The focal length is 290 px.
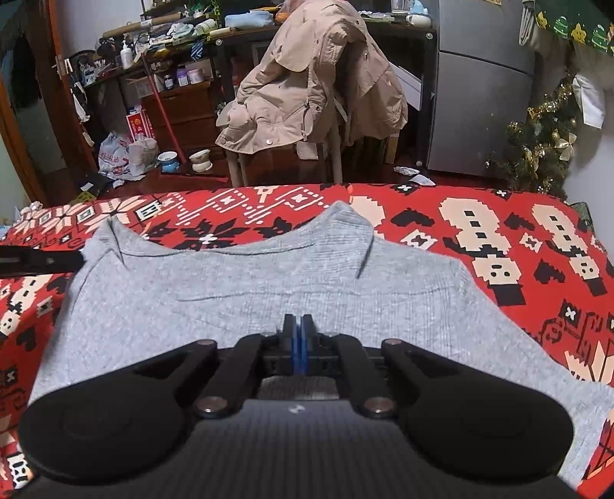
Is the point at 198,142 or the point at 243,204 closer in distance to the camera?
the point at 243,204

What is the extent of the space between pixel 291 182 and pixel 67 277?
1.186 m

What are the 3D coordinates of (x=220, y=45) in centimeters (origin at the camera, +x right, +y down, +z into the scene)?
(-34.0, -94.1, 101.6)

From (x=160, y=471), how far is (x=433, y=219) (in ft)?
0.916

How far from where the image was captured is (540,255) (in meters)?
0.200

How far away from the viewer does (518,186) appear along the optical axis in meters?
0.861

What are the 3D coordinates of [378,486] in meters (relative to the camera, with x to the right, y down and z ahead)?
(0.013, 0.036, 0.031)

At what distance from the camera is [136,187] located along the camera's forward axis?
152.5cm

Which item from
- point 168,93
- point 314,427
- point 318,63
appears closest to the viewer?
point 314,427

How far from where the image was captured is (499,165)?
3.383 feet

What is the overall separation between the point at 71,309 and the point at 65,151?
2745 mm

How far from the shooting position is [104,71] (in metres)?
1.319

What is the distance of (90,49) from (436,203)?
260.9 centimetres

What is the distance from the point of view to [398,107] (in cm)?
80.0

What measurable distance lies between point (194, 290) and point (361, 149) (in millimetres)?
1300

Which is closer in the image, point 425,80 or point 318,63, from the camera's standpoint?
point 318,63

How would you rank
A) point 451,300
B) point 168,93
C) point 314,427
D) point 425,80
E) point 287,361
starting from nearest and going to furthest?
point 314,427 → point 287,361 → point 451,300 → point 425,80 → point 168,93

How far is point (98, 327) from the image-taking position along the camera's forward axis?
182mm

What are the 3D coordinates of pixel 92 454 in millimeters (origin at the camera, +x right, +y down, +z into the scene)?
(-35, 35, 30)

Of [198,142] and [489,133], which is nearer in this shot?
[489,133]

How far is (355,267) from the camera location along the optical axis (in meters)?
0.202

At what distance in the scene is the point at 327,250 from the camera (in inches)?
8.47

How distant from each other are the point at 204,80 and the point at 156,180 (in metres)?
0.662
